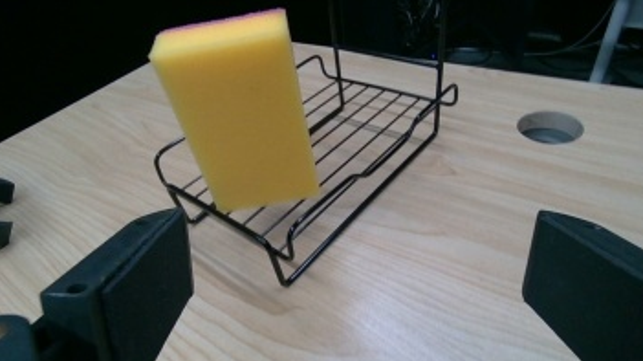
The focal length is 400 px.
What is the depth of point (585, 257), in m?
0.078
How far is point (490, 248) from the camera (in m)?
0.255
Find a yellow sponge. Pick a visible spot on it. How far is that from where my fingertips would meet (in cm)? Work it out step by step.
Where the fingertips would meet: at (356, 237), depth ≈ 11.2 cm
Yellow sponge: at (222, 61), depth ≈ 19.8 cm
Forward = object depth - fingertip depth = 19.8 - 11.2 = 8.6 cm
Right of the fingertips ≈ -6.0 cm
Down from the fingertips ≈ -8.2 cm
Total distance = √(forward² + right² + down²) = √(8.6² + (-6.0)² + (-8.2)²) = 13.3 cm
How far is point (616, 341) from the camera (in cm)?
7.1
